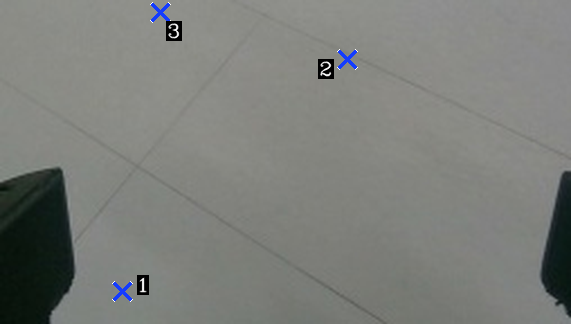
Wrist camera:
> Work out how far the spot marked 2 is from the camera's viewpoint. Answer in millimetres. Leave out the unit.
217
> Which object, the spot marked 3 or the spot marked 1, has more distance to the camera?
spot marked 3
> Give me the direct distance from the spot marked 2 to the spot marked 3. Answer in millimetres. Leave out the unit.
92
